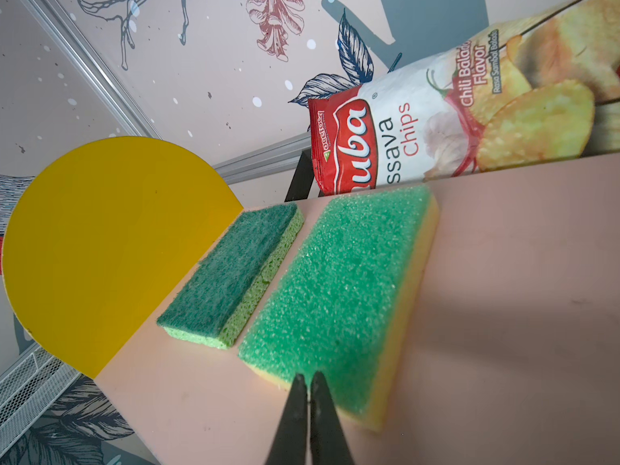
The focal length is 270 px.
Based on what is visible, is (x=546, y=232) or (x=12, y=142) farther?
(x=12, y=142)

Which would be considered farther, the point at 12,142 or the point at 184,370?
the point at 12,142

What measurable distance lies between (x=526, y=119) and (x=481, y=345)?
15.9cm

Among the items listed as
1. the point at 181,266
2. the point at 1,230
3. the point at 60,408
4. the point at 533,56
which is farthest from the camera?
the point at 60,408

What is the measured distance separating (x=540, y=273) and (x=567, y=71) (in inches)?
5.16

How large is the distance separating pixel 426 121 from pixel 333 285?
6.44 inches

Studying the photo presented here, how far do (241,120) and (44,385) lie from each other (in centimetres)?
52.9

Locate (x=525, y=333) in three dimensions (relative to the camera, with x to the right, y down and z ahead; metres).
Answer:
(0.078, 0.034, 0.099)

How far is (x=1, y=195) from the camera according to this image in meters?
0.455

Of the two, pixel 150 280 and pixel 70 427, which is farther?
pixel 70 427

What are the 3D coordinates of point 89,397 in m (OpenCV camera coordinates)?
(-0.441, 0.309, 0.538)

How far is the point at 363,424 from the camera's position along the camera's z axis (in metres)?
0.095

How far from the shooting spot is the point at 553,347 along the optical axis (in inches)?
3.64

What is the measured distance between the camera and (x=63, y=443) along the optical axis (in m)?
0.506

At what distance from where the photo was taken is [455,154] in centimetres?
21.8

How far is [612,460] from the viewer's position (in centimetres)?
7.0

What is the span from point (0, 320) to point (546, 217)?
72.8cm

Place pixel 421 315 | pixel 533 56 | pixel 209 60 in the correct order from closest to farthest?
pixel 421 315 → pixel 533 56 → pixel 209 60

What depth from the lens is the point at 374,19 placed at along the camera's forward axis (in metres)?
0.291

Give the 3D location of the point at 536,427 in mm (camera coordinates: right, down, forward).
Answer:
(67, 54, 81)

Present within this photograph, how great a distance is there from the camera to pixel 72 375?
1.439 ft

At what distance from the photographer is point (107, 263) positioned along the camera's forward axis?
22.2 cm

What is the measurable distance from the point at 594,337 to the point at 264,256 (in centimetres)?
16.2
